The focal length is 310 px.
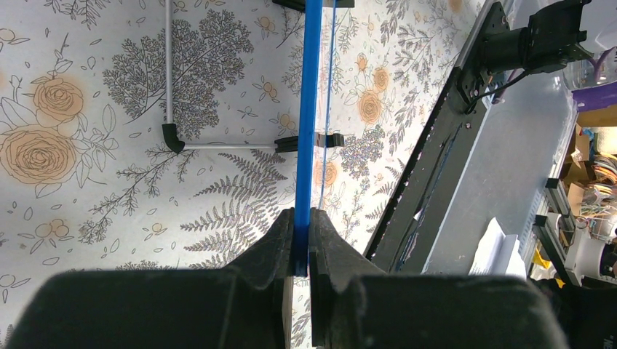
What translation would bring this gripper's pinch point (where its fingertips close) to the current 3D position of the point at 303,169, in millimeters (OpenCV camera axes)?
(0, -22, -33)

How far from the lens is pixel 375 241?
0.427 metres

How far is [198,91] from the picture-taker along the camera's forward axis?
0.269 meters

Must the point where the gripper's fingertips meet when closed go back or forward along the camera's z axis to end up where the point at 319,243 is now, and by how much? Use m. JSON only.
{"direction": "back", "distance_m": 0.053}

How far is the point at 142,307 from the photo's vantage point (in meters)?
0.031

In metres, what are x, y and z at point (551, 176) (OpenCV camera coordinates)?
(0.649, -0.005, 0.829)

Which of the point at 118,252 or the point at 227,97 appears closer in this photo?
the point at 118,252

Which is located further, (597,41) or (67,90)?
(597,41)

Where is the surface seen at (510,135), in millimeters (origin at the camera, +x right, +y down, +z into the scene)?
(422, -90, 653)

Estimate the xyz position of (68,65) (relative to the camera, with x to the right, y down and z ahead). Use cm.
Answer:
(-16.8, -7.9, 21.5)

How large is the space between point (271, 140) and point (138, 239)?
14.7 centimetres

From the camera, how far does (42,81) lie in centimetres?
20.8

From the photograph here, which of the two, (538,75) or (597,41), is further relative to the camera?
(538,75)

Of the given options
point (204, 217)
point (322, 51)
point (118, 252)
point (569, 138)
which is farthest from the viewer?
point (569, 138)

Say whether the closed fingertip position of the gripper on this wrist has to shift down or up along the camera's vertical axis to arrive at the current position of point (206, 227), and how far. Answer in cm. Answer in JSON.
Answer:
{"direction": "down", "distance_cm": 2.6}

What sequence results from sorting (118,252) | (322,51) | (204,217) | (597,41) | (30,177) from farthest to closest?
(597,41) > (322,51) > (204,217) > (118,252) > (30,177)

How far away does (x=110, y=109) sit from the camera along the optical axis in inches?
9.13

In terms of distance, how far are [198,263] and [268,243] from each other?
8.49 inches

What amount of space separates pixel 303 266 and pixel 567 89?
1.048m

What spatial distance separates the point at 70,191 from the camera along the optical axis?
222 millimetres

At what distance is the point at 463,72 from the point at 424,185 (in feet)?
0.660

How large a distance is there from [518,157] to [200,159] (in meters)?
0.696

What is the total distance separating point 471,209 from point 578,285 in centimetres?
59.3

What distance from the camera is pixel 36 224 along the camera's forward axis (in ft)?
0.697

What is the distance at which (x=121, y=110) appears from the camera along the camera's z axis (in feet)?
0.774

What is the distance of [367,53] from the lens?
385 mm

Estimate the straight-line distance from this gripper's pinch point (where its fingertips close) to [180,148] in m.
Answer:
0.159
